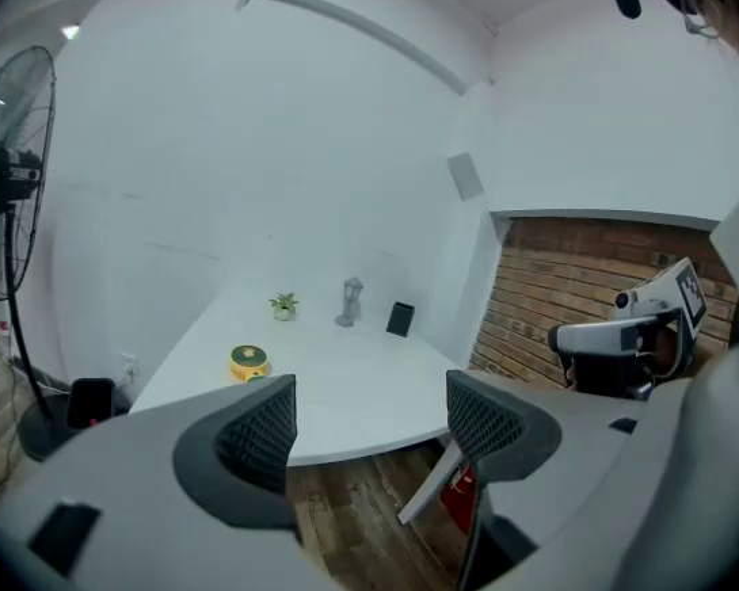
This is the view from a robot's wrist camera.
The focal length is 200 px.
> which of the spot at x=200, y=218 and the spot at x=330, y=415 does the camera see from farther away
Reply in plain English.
Of the spot at x=200, y=218 and the spot at x=330, y=415, the one with the larger depth is the spot at x=200, y=218.
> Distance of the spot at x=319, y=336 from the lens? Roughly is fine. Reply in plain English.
The estimated depth of the spot at x=319, y=336 from the camera is 62 cm.
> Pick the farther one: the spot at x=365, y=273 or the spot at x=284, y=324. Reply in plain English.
Between the spot at x=365, y=273 and the spot at x=284, y=324, the more distant from the lens is the spot at x=365, y=273.
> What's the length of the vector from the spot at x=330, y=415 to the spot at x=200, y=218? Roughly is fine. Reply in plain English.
The distance from the spot at x=330, y=415 to the spot at x=200, y=218 is 72 cm.
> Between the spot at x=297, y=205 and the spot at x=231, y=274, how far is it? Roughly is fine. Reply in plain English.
Measured point to point, the spot at x=231, y=274 and the spot at x=297, y=205 are 34 cm apart.
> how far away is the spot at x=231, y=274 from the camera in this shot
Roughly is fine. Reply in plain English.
The spot at x=231, y=274 sits 64 cm from the camera.
